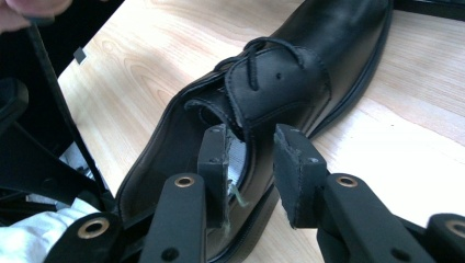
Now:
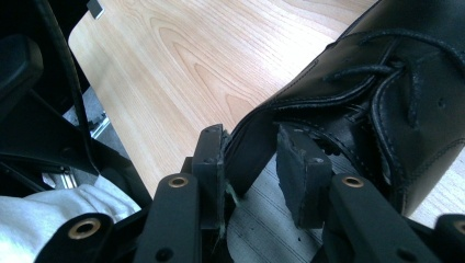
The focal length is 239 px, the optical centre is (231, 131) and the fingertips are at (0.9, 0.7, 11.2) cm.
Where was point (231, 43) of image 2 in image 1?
[186, 71]
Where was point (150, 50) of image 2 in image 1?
[123, 84]
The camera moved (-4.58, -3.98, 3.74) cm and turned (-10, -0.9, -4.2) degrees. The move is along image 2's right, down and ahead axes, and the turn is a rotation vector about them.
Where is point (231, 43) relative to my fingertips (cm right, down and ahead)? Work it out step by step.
In image 1: (186, 71)
Lens distortion: small
Corrected for the turn = (186, 71) rotated by (10, 0.9, 4.2) degrees = (194, 21)
Disparity in x = 194 - 231 = -37 px
Pixels from centre = 194 - 231 = -37 px
Depth = (focal length * move right - pixels from centre * move ahead) / disparity = (239 * (-4.58) - (-37) * 3.74) / (-37) = (-1094.62 - (-138.38)) / (-37) = -956.24 / (-37) = 25.8 cm
Right of the camera = (x - centre x) * depth / focal length = (231 - 231) * 25.8 / 239 = 0.0 cm
Down from the camera = (y - centre y) * depth / focal length = (43 - 131) * 25.8 / 239 = -9.5 cm
Offset = (right, down, depth) - fingertips = (0.0, -9.5, 25.8) - (0.9, 0.7, 11.2) = (-0.9, -10.2, 14.6) cm
Between the fingers? no
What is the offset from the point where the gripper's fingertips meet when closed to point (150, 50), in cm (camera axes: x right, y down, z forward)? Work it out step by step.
In image 1: (123, 84)
Lens distortion: small
Corrected for the turn = (123, 84) rotated by (10, 0.9, 4.2) degrees = (127, 31)
Disparity in x = 127 - 150 = -23 px
Pixels from centre = 127 - 231 = -104 px
Depth = (focal length * move right - pixels from centre * move ahead) / disparity = (239 * (-4.58) - (-104) * 3.74) / (-23) = (-1094.62 - (-388.96)) / (-23) = -705.66 / (-23) = 30.7 cm
Right of the camera = (x - centre x) * depth / focal length = (150 - 231) * 30.7 / 239 = -10.4 cm
Down from the camera = (y - centre y) * depth / focal length = (50 - 131) * 30.7 / 239 = -10.4 cm
Offset = (right, down, depth) - fingertips = (-10.4, -10.4, 30.7) - (0.9, 0.7, 11.2) = (-11.3, -11.1, 19.5) cm
Between the fingers? no
